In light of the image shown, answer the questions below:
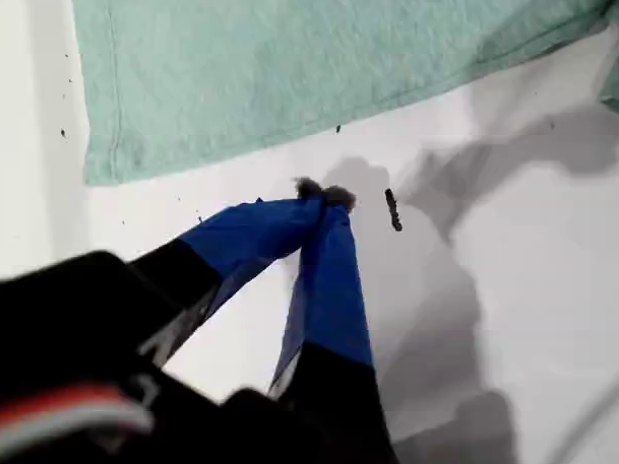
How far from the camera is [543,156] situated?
16.8cm

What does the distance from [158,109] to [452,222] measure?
14.9 centimetres

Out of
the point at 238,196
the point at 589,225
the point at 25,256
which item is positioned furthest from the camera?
the point at 25,256

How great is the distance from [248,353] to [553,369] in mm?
131

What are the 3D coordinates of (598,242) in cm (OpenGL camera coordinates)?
(9.4, -0.3, -16.4)

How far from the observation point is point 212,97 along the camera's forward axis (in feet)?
0.74

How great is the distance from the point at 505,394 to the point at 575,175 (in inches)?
3.26

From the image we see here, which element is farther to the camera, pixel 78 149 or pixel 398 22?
pixel 78 149

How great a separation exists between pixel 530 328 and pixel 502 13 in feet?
0.35

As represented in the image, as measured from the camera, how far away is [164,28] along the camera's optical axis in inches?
9.13

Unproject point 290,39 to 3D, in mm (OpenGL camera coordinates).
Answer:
(-8, 79, -204)

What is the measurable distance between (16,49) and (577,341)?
1.016ft

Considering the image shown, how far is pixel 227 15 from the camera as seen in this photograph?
0.708 ft

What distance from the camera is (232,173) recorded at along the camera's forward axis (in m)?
0.23

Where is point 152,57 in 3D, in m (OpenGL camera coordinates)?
(-0.074, 0.083, -0.237)

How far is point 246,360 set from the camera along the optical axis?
0.786ft

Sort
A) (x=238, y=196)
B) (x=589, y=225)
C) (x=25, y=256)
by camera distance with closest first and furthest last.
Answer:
1. (x=589, y=225)
2. (x=238, y=196)
3. (x=25, y=256)

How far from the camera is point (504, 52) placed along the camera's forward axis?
0.552 feet

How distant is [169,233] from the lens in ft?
0.82

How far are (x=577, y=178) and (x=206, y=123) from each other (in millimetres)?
153

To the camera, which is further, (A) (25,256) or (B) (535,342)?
(A) (25,256)

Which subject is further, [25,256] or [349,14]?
[25,256]

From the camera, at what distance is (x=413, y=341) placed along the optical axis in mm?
199
